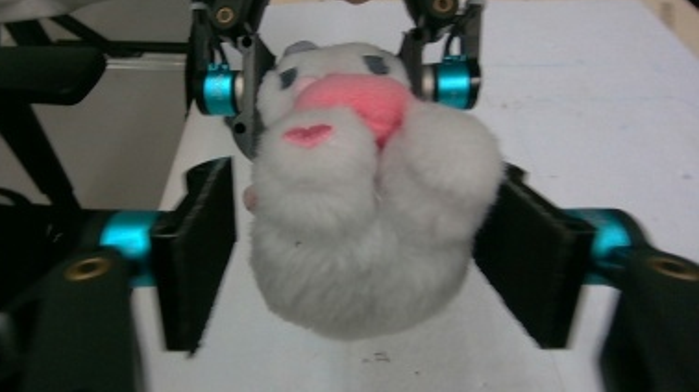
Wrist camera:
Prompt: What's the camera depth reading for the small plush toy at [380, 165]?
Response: 7.0 centimeters

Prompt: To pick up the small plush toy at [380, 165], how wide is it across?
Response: 4.0 centimeters

